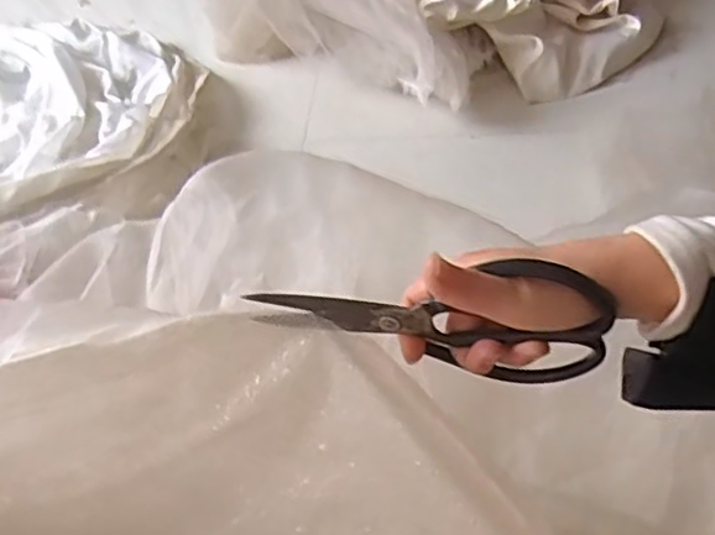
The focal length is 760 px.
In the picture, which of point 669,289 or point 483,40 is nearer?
point 669,289

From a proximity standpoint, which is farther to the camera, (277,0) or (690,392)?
(277,0)

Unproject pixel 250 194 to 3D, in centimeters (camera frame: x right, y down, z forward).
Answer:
(-10.3, -7.1, 73.8)

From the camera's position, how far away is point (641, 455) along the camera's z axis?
0.533 m

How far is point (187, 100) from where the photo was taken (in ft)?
4.746

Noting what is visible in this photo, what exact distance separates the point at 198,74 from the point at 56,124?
0.303 meters

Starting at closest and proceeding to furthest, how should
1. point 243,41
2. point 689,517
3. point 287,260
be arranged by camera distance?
1. point 689,517
2. point 287,260
3. point 243,41

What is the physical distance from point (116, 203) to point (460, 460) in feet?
3.181

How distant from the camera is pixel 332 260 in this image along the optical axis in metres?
0.683

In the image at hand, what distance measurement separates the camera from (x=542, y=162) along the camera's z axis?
1359 millimetres

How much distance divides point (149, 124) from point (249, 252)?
0.718m

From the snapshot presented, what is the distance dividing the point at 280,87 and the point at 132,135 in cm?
33.3

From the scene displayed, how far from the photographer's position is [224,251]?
0.751 metres

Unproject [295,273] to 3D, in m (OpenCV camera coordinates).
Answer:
(-0.057, 0.005, 0.699)

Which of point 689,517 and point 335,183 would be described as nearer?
point 689,517

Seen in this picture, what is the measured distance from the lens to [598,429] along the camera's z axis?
1.799 ft

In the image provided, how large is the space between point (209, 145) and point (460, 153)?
0.477 meters

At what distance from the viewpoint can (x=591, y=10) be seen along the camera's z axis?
1479mm

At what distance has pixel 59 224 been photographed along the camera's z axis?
1097 mm

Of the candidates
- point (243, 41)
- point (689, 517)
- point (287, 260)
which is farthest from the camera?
point (243, 41)

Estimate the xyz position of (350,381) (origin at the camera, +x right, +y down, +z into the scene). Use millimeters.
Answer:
(-4, 62, 416)

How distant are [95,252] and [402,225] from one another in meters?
0.418

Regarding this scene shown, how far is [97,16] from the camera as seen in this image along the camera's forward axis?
2.525 meters
